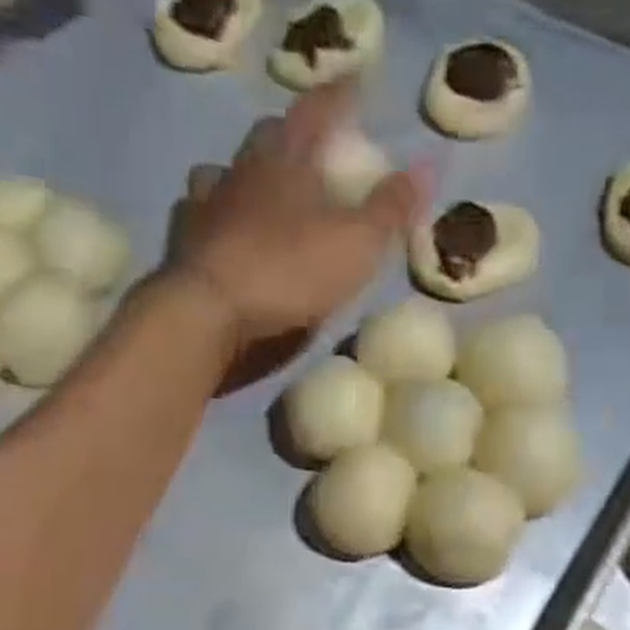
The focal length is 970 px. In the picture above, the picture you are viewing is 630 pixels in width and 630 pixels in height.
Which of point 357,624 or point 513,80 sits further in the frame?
point 513,80

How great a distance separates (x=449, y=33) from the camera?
0.53 metres

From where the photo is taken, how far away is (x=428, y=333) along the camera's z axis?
1.314ft

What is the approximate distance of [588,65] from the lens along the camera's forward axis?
0.51 meters

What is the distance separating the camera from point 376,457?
373mm

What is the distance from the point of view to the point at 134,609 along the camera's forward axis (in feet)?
1.23

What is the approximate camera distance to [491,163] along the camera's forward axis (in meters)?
0.48

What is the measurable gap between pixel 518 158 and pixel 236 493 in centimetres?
21.7

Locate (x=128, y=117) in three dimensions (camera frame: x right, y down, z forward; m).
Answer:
(-0.096, -0.102, 0.543)

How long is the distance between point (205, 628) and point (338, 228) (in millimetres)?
168

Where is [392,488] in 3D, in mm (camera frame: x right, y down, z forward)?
(30, 66, 368)

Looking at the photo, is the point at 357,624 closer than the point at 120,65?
Yes

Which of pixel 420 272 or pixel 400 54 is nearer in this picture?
pixel 420 272

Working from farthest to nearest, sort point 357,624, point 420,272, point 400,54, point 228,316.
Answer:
point 400,54, point 420,272, point 357,624, point 228,316

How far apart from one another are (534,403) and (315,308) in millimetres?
95

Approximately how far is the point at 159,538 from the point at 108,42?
0.29 meters

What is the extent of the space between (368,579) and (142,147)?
27.1cm

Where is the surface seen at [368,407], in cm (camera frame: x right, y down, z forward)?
(2.2, 3.7, 38.9)

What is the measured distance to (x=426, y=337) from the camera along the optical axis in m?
0.40

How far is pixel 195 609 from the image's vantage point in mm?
378

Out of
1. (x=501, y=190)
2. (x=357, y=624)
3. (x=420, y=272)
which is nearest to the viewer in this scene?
(x=357, y=624)

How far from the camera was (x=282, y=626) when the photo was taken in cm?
37.4
